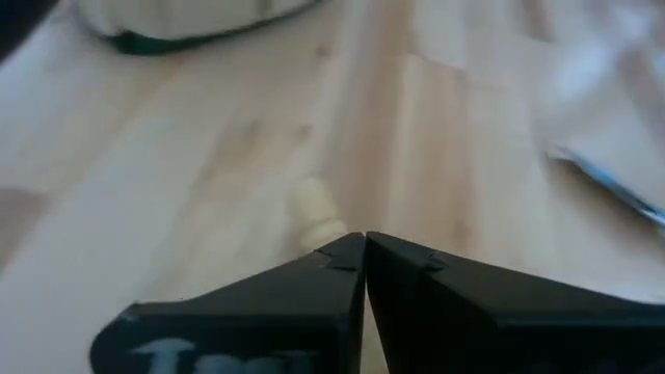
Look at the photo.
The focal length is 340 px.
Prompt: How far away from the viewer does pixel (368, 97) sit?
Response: 204 mm.

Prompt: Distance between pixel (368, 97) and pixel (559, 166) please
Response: 122 mm.

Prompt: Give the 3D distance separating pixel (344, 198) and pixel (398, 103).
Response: 83 mm.

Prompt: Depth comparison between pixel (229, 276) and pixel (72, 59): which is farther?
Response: Pixel (72, 59).

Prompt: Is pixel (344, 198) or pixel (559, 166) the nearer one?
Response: Pixel (344, 198).

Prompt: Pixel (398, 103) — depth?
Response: 206 mm.

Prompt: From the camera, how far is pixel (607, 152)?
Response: 217 mm.

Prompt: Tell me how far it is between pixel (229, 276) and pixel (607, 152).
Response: 243 mm.

